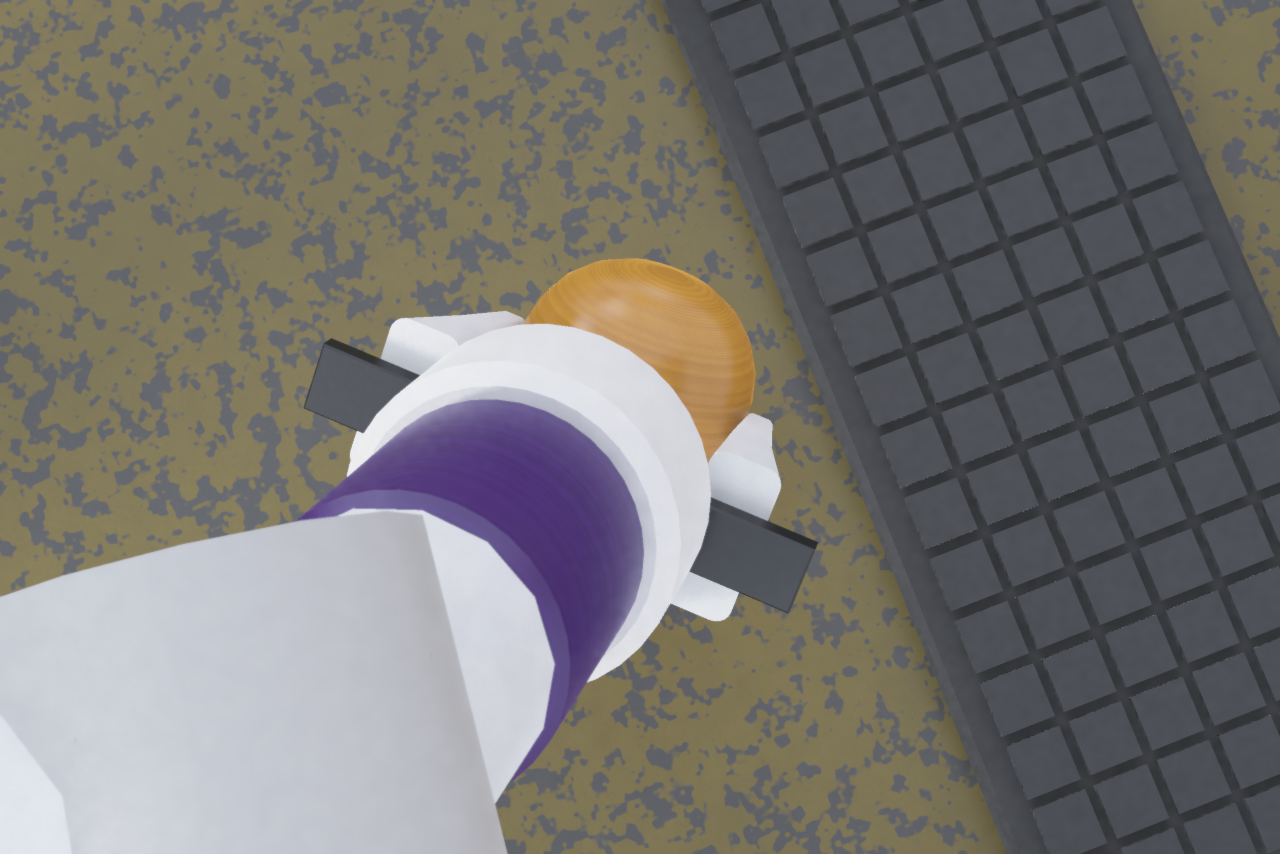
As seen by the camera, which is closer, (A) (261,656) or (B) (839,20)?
(A) (261,656)

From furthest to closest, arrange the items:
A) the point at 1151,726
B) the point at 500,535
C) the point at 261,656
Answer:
the point at 1151,726 > the point at 500,535 > the point at 261,656

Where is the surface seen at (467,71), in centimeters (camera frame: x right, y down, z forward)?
(-5.2, -10.8, 65.8)

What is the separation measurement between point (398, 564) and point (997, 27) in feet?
1.28

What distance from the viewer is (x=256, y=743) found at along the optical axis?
28.2 cm

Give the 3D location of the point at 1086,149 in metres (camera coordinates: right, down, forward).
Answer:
(0.131, -0.082, 0.636)

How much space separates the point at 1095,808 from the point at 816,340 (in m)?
0.15

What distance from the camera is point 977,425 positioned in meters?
0.62

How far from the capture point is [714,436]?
52.7 cm

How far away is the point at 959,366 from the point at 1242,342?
0.271 feet

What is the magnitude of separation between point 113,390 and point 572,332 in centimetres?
23.4

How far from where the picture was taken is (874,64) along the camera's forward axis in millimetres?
640

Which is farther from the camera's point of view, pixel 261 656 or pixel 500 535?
pixel 500 535

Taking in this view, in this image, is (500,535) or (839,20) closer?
(500,535)

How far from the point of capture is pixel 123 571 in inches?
11.18

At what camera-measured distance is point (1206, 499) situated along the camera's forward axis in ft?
2.04

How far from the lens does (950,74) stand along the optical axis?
2.099 feet

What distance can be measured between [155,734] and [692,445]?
0.635 ft

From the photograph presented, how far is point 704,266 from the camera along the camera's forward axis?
2.130 feet

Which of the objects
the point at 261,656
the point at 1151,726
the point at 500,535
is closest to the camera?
the point at 261,656

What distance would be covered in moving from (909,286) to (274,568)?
370 millimetres

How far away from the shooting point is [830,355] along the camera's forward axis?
631 millimetres

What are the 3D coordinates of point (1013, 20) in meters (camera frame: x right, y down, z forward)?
(0.111, -0.120, 0.642)
